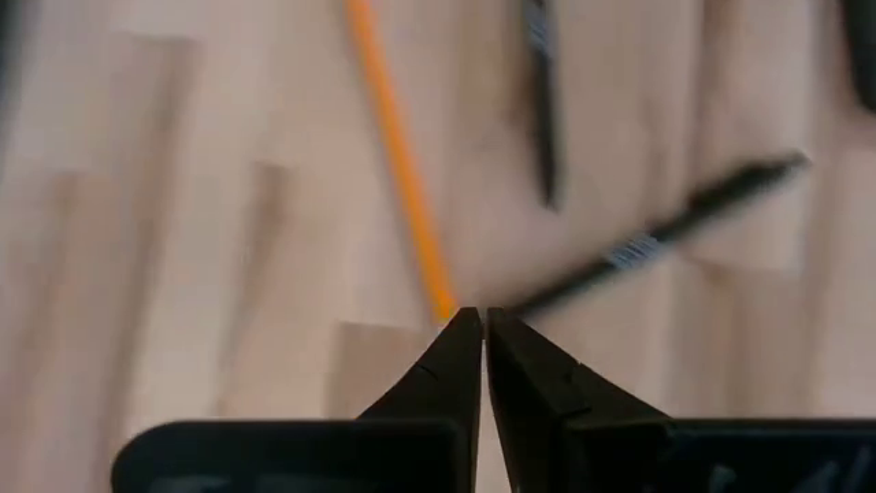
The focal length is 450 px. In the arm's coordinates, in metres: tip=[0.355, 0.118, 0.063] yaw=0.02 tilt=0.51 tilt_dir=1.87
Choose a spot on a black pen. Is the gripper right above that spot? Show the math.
Black pen: at (756, 178)
Spot straight below the gripper: (500, 317)
Gap right in the picture ≈ 0.096 m
Gap up in the picture ≈ 0.052 m
Picture right, in the arm's axes = (cos(yaw), sin(yaw)) = (cos(0.02), sin(0.02)) = (1.000, 0.020)
Picture up, in the arm's axes = (-sin(yaw), cos(yaw)) = (-0.020, 1.000)
Move = gap right · picture right + gap up · picture up = 0.096 · (1.000, 0.020) + 0.052 · (-0.020, 1.000) = (0.095, 0.054) m
Target = tip + move = (0.355, 0.118) + (0.095, 0.054) = (0.450, 0.172) m
Distance to move = √(0.095² + 0.054²) = 0.109 m
Lined up (within 0.02 m)? 0.109 ≥ 0.02, so no
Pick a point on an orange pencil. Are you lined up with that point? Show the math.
Orange pencil: at (433, 269)
Spot straight below the gripper: (500, 317)
Gap right in the picture ≈ -0.027 m
Gap up in the picture ≈ 0.020 m
Picture right, in the arm's axes = (cos(yaw), sin(yaw)) = (cos(0.02), sin(0.02)) = (1.000, 0.020)
Picture up, in the arm's axes = (-sin(yaw), cos(yaw)) = (-0.020, 1.000)
Move = gap right · picture right + gap up · picture up = -0.027 · (1.000, 0.020) + 0.020 · (-0.020, 1.000) = (-0.027, 0.019) m
Target = tip + move = (0.355, 0.118) + (-0.027, 0.019) = (0.328, 0.137) m
Distance to move = √((-0.027)² + 0.019²) = 0.033 m
Lined up (within 0.02 m)? 0.033 ≥ 0.02, so no
